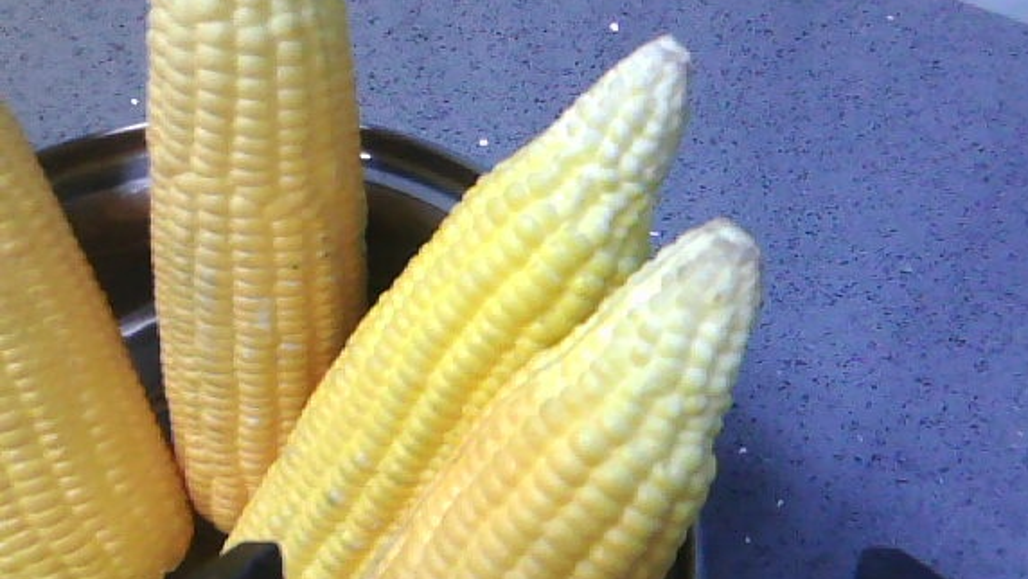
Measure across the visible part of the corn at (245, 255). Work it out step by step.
Actual size ≈ 4.7 cm
Edge pixels: (153, 259), (363, 250)
Size in pixels = √((363 − 153)² + (259 − 250)²) = 210 px
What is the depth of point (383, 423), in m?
0.183
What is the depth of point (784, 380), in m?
0.353
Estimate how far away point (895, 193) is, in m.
0.399
